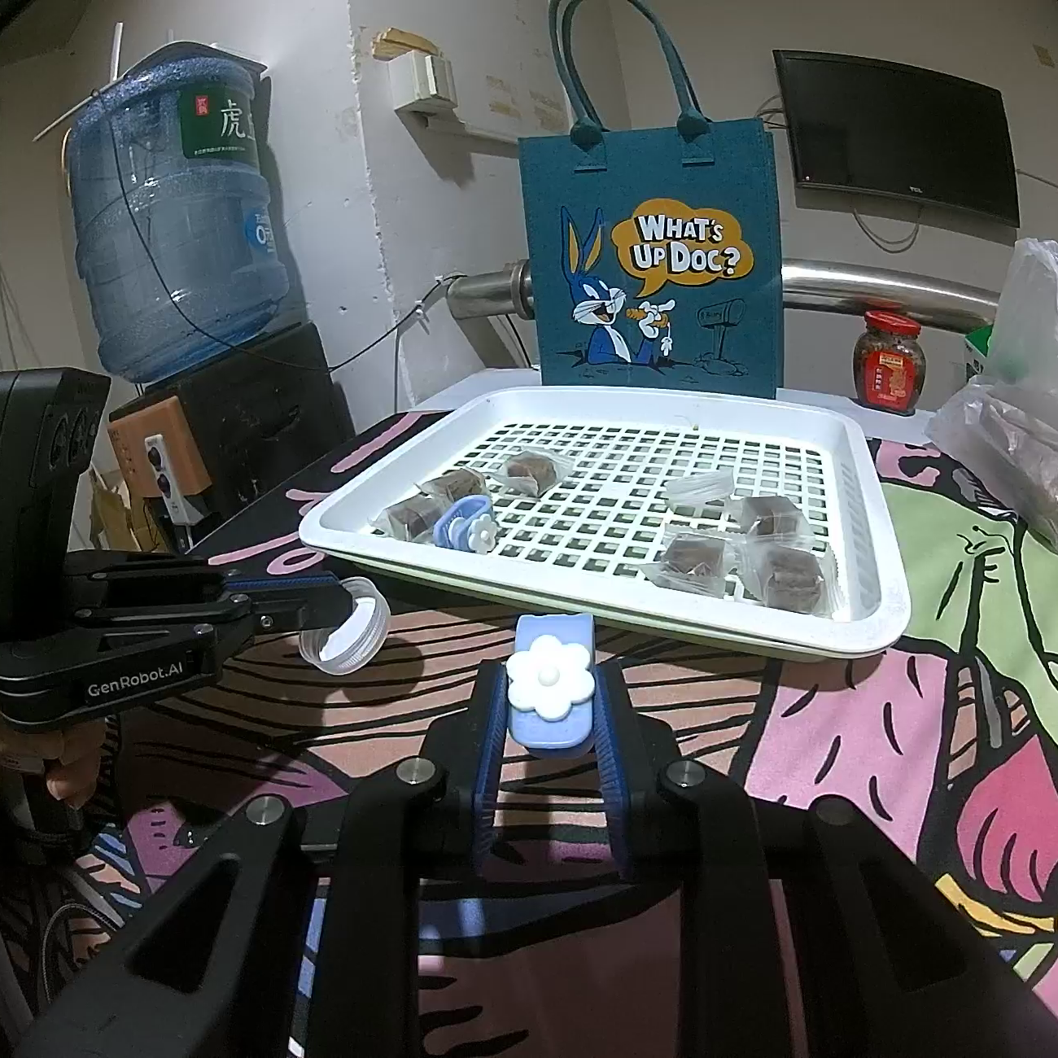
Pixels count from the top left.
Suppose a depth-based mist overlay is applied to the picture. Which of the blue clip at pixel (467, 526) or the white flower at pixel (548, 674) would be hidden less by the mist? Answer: The white flower.
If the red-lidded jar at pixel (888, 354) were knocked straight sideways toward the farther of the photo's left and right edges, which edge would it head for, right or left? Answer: Left.
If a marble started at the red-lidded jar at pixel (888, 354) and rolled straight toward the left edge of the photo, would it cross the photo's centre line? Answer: Yes.
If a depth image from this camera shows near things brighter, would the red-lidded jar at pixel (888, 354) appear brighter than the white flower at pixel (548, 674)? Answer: No.
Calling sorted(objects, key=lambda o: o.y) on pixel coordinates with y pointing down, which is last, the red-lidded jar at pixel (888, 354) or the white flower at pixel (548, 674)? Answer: The white flower.
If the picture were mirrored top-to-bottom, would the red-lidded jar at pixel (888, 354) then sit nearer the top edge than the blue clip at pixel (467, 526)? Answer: No.
